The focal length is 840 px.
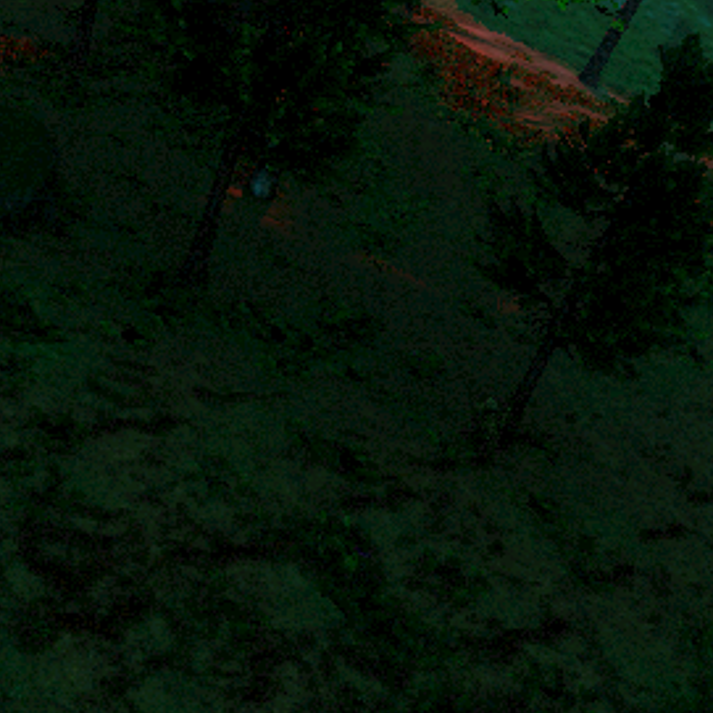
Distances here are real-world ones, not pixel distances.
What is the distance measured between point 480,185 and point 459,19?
61.5 feet

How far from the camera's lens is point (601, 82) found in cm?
3821

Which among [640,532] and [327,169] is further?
[327,169]

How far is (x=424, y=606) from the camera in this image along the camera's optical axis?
31.3ft

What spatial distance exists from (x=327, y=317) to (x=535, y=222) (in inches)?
155

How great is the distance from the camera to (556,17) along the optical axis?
43948 millimetres

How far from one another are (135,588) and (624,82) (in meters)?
37.8

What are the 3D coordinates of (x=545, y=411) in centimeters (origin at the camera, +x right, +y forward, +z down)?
(308, 1550, 78)

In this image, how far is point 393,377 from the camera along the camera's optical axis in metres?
14.0

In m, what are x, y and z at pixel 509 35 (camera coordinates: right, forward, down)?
(7.18, 39.39, -15.29)

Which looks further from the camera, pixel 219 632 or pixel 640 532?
pixel 640 532

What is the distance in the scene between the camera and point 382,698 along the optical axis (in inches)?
320

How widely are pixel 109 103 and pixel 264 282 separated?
8.06 m

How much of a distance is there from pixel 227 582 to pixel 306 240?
10831 mm

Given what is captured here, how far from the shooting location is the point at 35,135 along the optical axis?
13963mm

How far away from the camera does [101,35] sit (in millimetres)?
26796

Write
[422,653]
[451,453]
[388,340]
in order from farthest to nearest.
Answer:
1. [388,340]
2. [451,453]
3. [422,653]

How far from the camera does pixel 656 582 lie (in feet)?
39.6

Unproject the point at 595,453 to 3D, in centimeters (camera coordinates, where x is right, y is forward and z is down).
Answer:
(367, 1482, 137)

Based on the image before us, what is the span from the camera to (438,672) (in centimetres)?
882

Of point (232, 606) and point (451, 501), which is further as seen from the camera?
point (451, 501)

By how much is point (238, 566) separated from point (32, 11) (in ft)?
85.0

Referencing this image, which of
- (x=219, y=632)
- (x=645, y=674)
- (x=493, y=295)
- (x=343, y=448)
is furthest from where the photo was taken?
(x=493, y=295)
